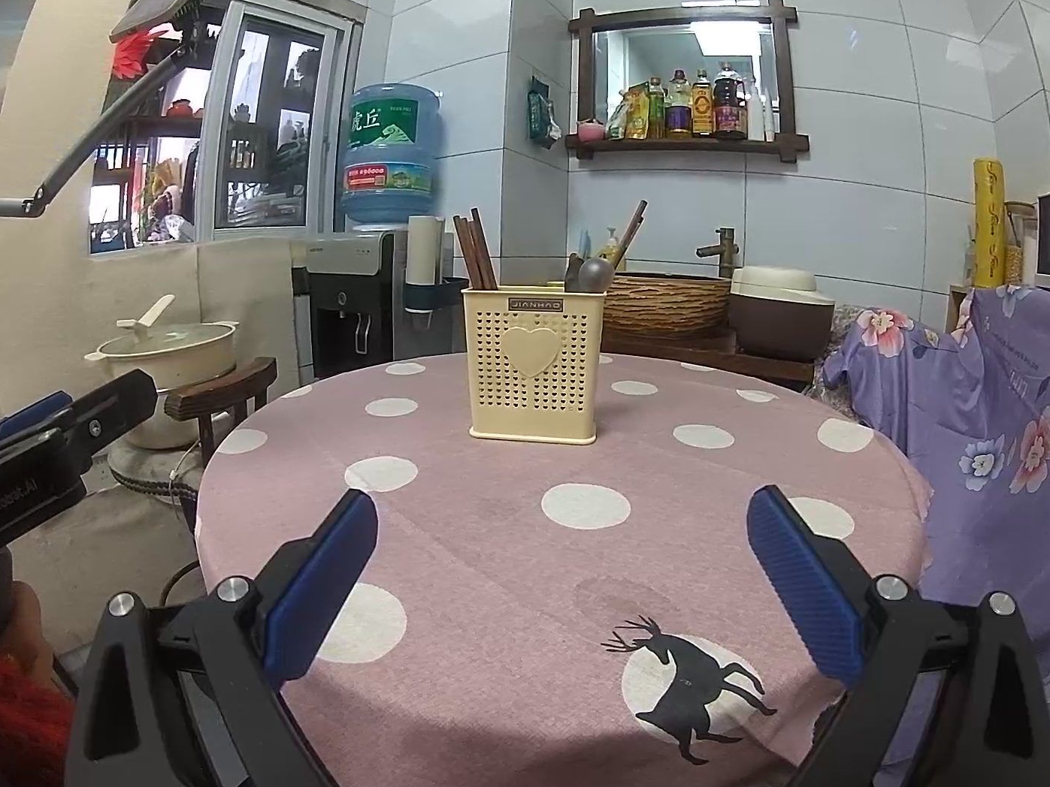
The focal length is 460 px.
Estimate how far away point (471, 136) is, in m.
1.18
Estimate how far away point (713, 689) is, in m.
0.17
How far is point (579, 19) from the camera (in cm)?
132.5
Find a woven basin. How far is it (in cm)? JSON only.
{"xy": [657, 306], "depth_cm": 103.5}
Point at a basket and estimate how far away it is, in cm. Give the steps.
Pixel: (531, 384)
Endpoints: (467, 360), (597, 366)
Apparent span = √((597 - 467)² + (366 - 360)²) = 130 px
Real span ≈ 13.2 cm
Distance from the camera = focal length · real span / apparent span = 460 · 13.2 / 130 = 46.7 cm
